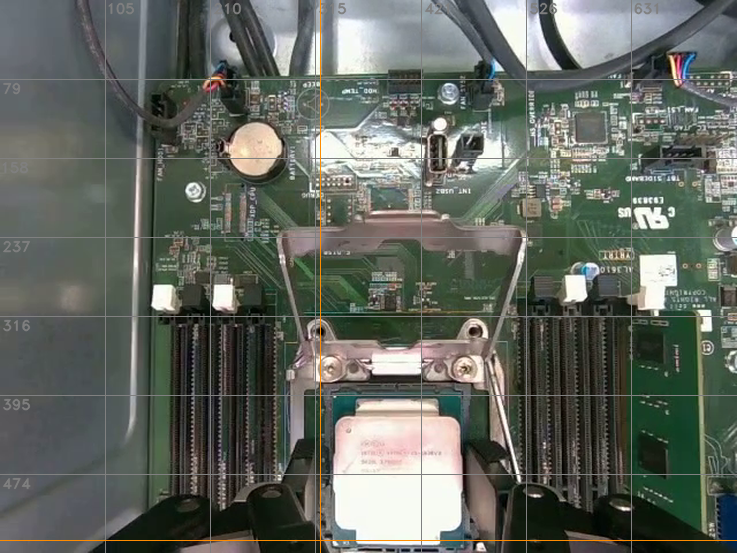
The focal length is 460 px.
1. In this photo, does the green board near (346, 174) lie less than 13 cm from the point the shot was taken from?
nope
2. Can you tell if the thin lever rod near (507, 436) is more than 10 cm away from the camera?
yep
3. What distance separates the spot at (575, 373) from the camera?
about 15.9 cm
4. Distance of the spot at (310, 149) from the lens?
about 17.0 cm
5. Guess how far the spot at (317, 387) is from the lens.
about 16.3 cm
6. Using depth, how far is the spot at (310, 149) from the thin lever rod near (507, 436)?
about 12.6 cm
